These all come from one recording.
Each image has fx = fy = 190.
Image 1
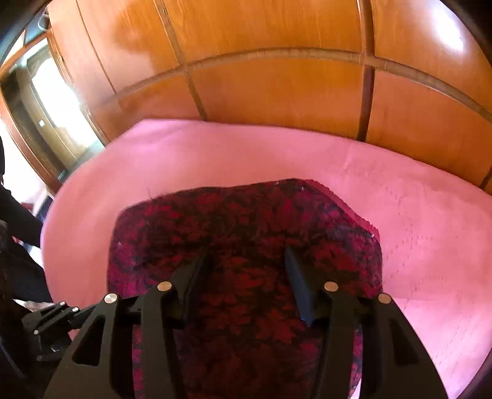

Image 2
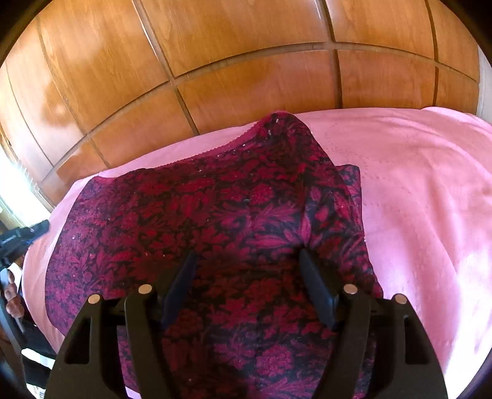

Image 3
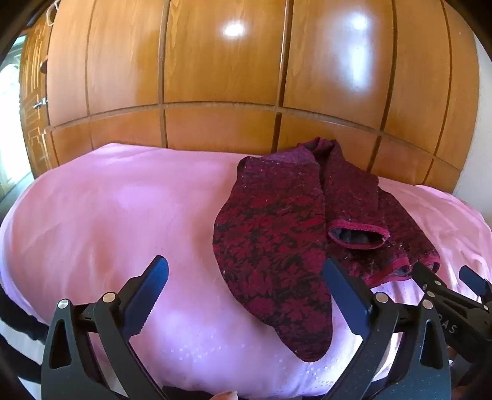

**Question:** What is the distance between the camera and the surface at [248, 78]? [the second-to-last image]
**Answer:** The z-distance from the camera to the surface at [248, 78] is 35.4 centimetres.

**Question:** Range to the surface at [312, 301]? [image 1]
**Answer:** The estimated depth of the surface at [312, 301] from the camera is 7.0 centimetres.

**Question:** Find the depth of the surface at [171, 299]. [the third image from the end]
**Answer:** The camera is separated from the surface at [171, 299] by 7.2 centimetres.

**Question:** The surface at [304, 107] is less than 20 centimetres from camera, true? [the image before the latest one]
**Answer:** No

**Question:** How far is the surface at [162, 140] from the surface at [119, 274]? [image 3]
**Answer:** The Euclidean distance from the surface at [162, 140] to the surface at [119, 274] measures 51.0 centimetres.

